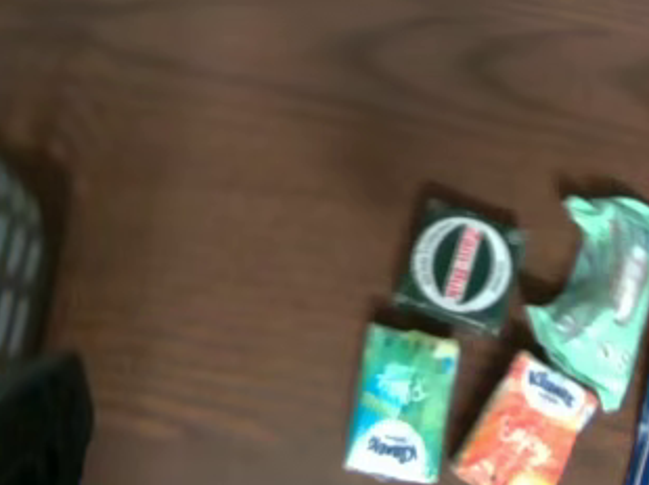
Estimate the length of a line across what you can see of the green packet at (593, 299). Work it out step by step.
Real span ≈ 10.6 cm
Edges: (568, 373), (628, 199)
Apparent span = √((628 − 568)² + (373 − 199)²) = 184 px
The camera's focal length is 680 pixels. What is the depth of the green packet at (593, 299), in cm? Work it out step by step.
Depth = focal length × real span / apparent span = 680 × 10.6 / 184 = 39.2 cm
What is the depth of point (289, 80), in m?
0.457
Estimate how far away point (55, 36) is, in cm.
46.0
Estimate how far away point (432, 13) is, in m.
0.481
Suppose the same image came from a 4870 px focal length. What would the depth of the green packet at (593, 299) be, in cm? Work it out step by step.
Depth = focal length × real span / apparent span = 4870 × 10.6 / 184 = 280.6 cm
